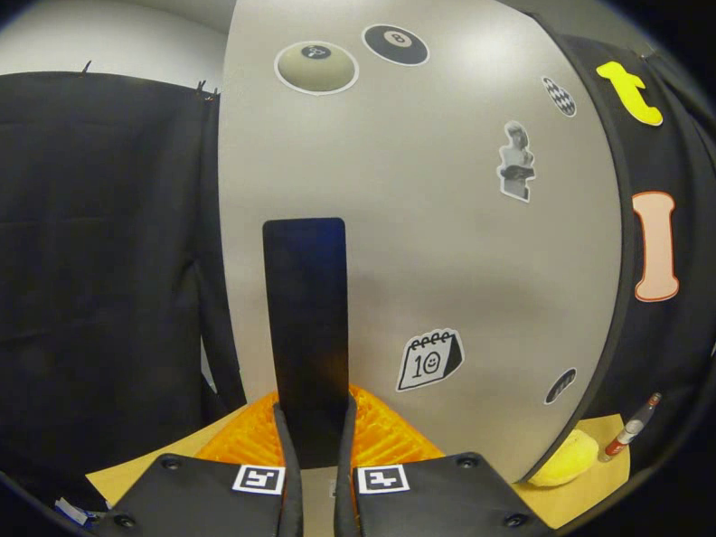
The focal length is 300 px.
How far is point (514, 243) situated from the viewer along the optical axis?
0.566 ft

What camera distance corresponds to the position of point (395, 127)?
150 millimetres

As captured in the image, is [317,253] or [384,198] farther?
[384,198]

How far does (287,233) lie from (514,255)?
0.144 meters

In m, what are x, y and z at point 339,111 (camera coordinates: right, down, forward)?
(-0.008, -0.100, 0.143)

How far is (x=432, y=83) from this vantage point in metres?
0.148

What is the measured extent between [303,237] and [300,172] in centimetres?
5.5

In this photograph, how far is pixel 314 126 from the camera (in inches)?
5.55

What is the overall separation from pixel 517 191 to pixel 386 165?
0.091m

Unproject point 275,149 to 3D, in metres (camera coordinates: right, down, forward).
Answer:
(-0.041, -0.070, 0.137)

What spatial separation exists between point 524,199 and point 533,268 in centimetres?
5.2

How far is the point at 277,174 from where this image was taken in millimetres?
139

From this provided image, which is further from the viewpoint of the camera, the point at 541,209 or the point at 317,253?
the point at 541,209

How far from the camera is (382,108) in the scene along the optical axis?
0.483 ft

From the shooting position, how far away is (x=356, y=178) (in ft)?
0.490

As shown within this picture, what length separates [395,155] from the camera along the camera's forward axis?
151mm
